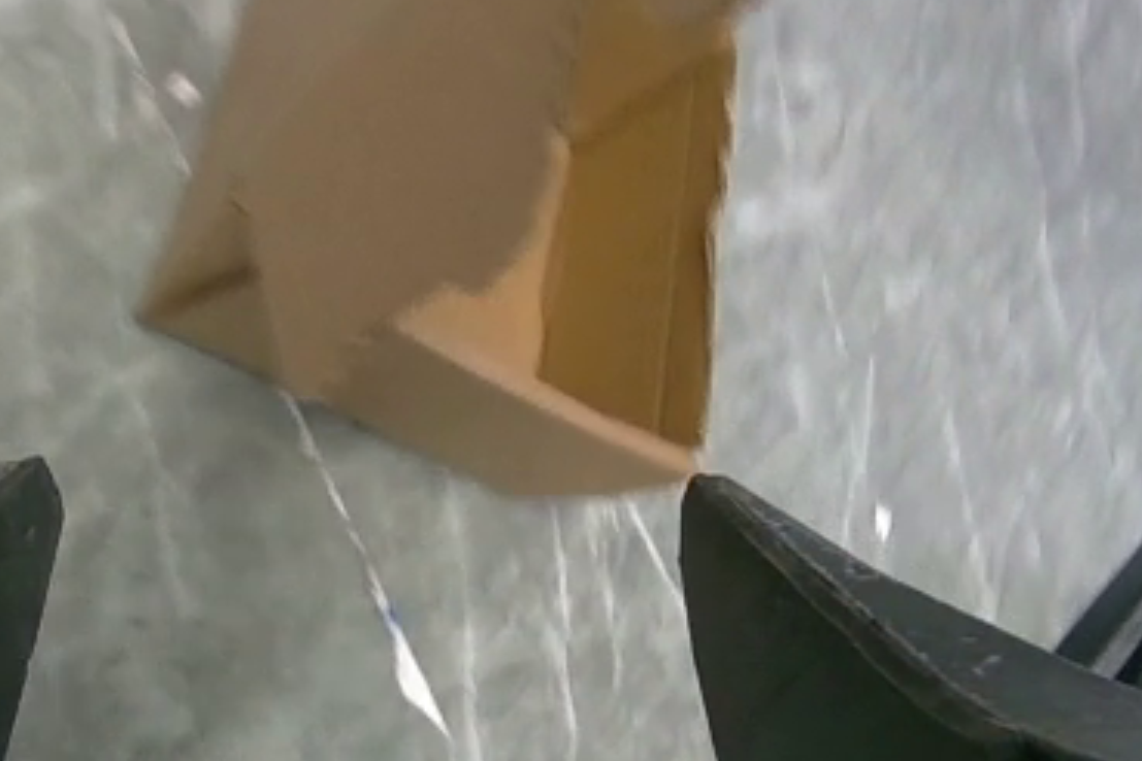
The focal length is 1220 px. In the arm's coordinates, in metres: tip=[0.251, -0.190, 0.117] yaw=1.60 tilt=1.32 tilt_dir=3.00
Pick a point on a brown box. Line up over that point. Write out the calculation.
Brown box: pixel (447, 221)
Going straight down, the gripper lands at: (83, 615)
Error right in the image: about -0.003 m
Error up in the image: about 0.026 m
Image right, in the arm's axes = (cos(yaw), sin(yaw)) = (cos(1.60), sin(1.60)) = (-0.029, 1.000)
Image up, in the arm's axes = (-sin(yaw), cos(yaw)) = (-1.000, -0.029)
Move = error right * image right + error up * image up = -0.003 * (-0.029, 1.000) + 0.026 * (-1.000, -0.029) = (-0.026, -0.004) m
New position = tip + move = (0.251, -0.190) + (-0.026, -0.004) = (0.225, -0.194) m
Distance to move = sqrt((-0.026)^2 + (-0.004)^2) = 0.026 m
Lined up before moving (within 0.02 m)? 0.026 >= 0.02, so no
